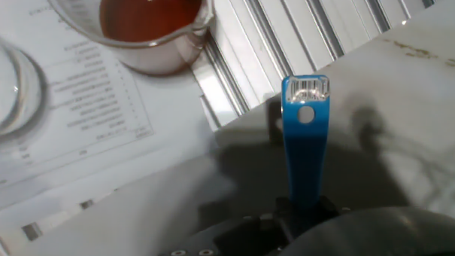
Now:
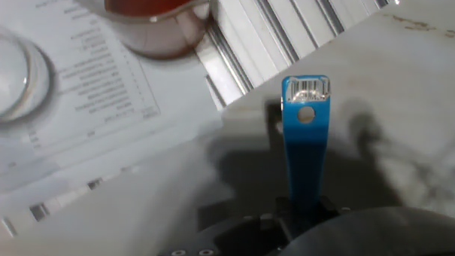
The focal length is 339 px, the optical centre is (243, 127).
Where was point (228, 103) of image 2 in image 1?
[223, 124]
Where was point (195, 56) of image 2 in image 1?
[190, 74]
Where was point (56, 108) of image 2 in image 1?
[47, 123]
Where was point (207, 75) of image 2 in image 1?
[202, 95]
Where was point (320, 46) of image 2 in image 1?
[318, 69]
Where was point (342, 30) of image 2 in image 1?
[342, 54]
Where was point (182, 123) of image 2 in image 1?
[175, 143]
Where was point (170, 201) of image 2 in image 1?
[159, 221]
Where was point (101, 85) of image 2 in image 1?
[94, 101]
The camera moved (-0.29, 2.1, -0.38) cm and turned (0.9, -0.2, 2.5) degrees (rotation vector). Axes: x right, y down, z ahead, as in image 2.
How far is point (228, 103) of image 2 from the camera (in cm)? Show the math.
Same point in image 1: (223, 124)
Lens distortion: small
Without the rotation = (223, 124) rotated by (-0.9, 0.2, -2.5) degrees = (224, 130)
Shift in y = 130 − 103 = 27 px
Pixels from centre = 130 − 127 = 3 px
Depth = (focal length × move down − pixels from centre × move ahead) ÷ shift = (339 × 2.1 − 3 × (-0.38)) ÷ 27 = (711.9 − (-1.14)) ÷ 27 = 713.04 ÷ 27 = 26.4 cm
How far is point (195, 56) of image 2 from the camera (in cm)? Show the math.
Same point in image 1: (190, 74)
Lens distortion: small
Without the rotation = (190, 74) rotated by (-0.9, 0.2, -2.5) degrees = (189, 82)
Shift in y = 82 − 56 = 26 px
Pixels from centre = 82 − 127 = -45 px
Depth = (focal length × move down − pixels from centre × move ahead) ÷ shift = (339 × 2.1 − (-45) × (-0.38)) ÷ 26 = (711.9 − 17.1) ÷ 26 = 694.8 ÷ 26 = 26.7 cm
